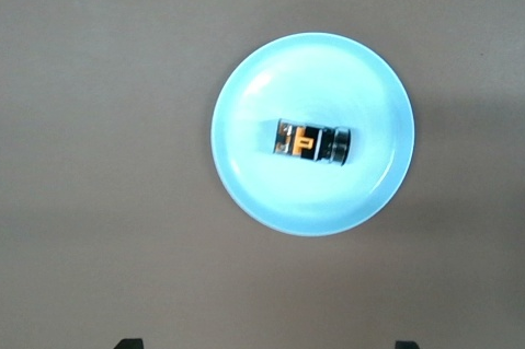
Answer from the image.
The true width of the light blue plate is 0.186m.
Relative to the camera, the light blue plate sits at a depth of 0.387m.
